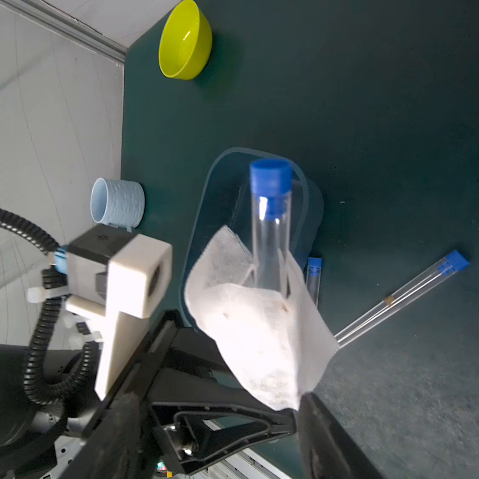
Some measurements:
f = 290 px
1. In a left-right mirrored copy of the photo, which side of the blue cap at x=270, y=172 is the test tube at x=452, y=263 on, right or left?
Left
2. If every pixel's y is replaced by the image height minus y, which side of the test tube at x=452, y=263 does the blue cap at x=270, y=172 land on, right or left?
Left
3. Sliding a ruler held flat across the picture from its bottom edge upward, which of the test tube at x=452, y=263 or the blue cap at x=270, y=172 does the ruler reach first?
The test tube
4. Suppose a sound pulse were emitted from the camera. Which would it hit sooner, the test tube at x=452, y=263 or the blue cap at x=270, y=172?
The blue cap
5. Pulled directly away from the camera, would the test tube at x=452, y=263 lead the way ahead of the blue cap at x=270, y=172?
Yes
